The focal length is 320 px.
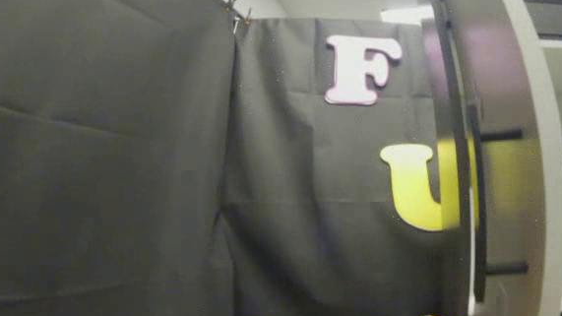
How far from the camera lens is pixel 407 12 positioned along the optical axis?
2717 millimetres

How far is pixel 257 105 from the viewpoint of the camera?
1.051 meters

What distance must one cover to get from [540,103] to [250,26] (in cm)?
119.9

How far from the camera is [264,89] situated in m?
1.068

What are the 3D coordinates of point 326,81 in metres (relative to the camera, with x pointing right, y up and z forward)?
(0.149, 0.302, 1.049)

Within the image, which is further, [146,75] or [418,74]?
[418,74]

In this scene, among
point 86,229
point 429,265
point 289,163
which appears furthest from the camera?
point 289,163

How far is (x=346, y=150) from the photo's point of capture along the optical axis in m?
0.939

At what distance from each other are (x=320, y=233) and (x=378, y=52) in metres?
0.733

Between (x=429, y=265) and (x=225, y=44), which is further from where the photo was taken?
(x=225, y=44)

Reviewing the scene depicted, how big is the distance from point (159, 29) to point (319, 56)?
57.5cm

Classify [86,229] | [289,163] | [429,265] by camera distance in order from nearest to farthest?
[86,229], [429,265], [289,163]

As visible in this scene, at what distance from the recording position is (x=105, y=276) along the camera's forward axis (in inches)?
23.38

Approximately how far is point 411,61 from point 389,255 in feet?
2.451

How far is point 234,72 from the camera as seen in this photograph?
1.114 metres

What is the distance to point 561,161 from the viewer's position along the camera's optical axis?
128 millimetres

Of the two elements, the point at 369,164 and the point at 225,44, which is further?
the point at 225,44

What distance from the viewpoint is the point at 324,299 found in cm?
85.6

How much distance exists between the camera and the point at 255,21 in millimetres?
1161

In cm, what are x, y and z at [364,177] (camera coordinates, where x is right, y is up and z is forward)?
(24.5, -6.6, 90.0)

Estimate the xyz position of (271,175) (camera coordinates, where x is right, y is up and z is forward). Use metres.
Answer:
(-0.032, -0.062, 0.970)

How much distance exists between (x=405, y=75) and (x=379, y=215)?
21.48 inches

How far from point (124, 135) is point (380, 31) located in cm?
95.8
